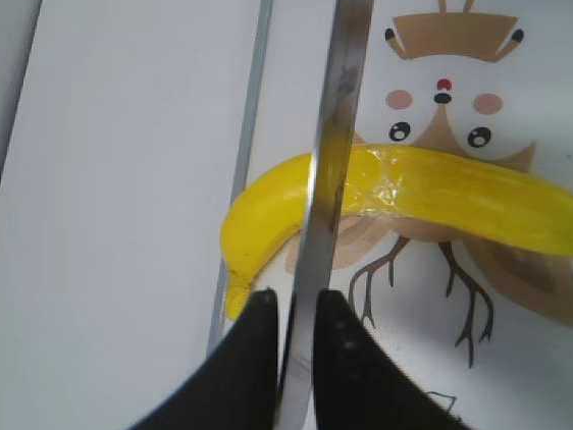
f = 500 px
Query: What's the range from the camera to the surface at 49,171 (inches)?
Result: Roughly 13.9in
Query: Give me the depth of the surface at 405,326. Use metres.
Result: Roughly 0.252m
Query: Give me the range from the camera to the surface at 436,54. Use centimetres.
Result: Roughly 26.4cm
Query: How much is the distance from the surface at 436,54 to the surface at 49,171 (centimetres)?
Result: Roughly 26.7cm
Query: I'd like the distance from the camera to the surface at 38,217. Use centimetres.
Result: Roughly 35.0cm
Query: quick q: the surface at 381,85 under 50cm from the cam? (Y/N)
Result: Y
